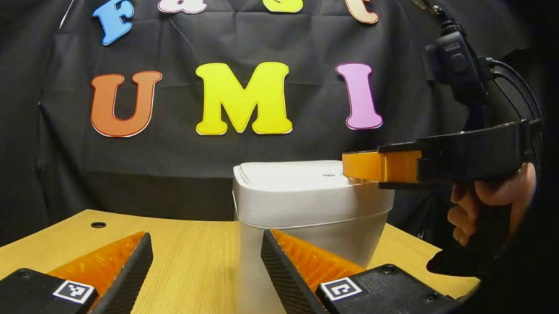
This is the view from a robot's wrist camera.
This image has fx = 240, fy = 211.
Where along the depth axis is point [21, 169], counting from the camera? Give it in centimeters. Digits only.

45.2

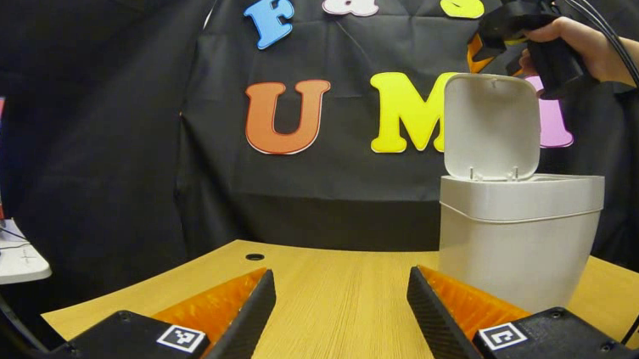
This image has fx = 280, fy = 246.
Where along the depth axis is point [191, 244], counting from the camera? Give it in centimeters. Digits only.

91.6

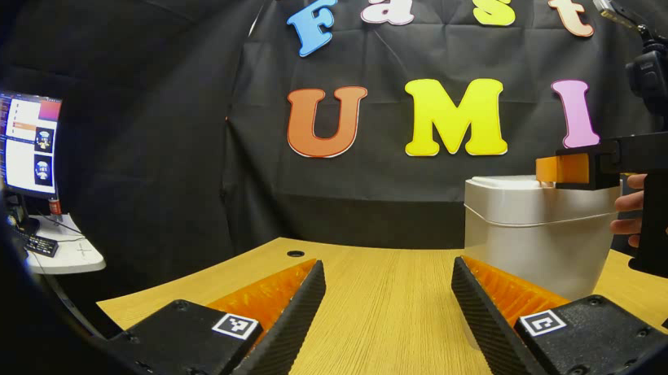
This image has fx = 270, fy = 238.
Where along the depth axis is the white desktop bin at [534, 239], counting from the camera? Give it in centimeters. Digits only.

20.9

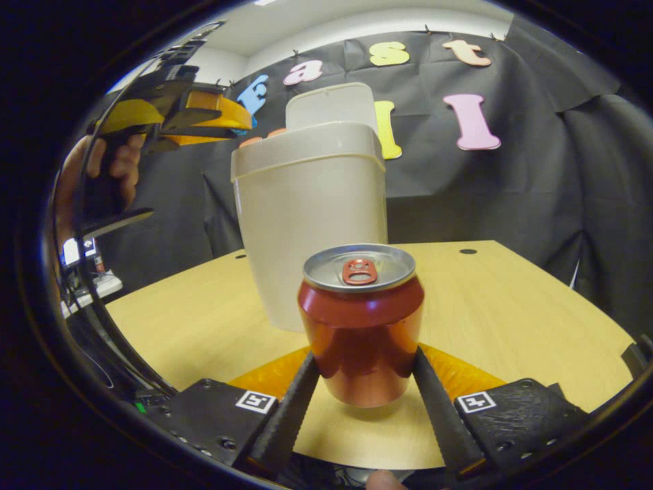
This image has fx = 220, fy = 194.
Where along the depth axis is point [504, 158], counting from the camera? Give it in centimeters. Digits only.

51.1

